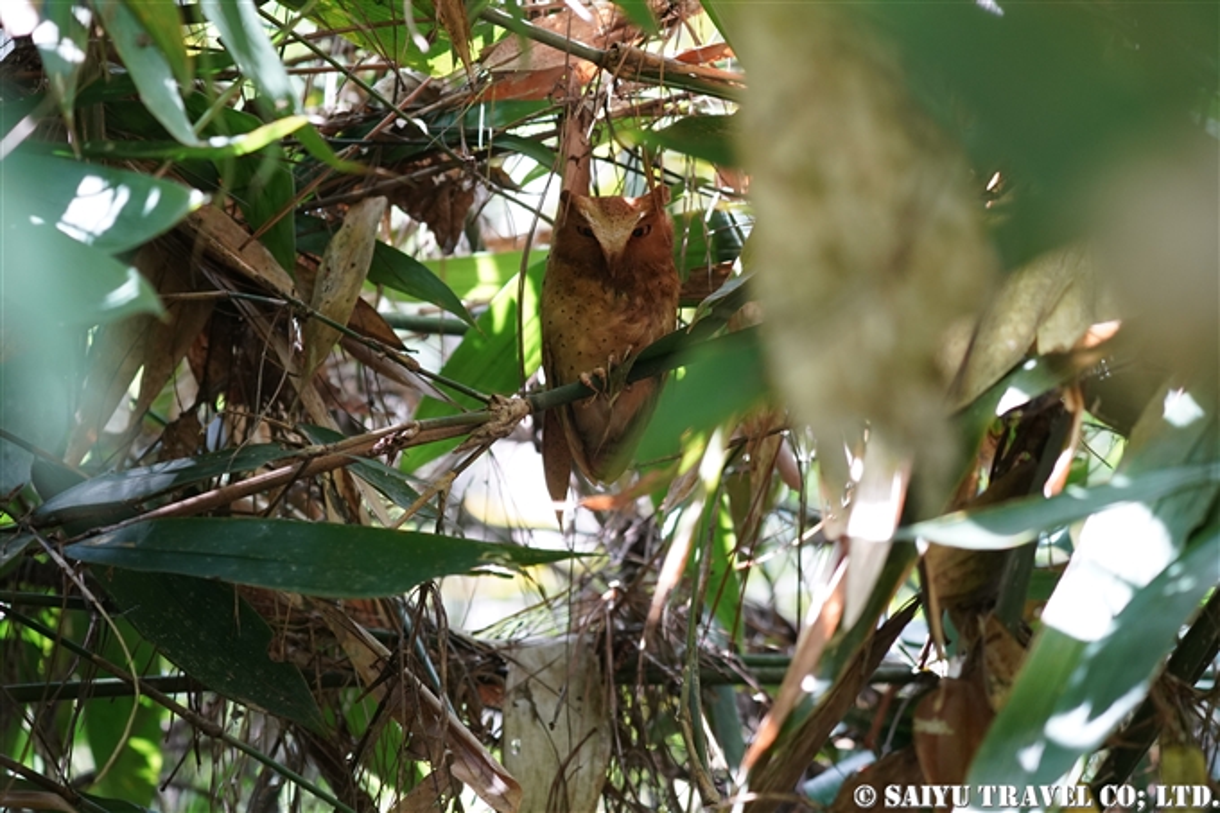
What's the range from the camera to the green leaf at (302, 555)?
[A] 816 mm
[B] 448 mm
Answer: A
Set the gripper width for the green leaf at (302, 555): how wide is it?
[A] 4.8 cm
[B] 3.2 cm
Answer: B
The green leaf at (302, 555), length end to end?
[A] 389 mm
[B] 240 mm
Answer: B
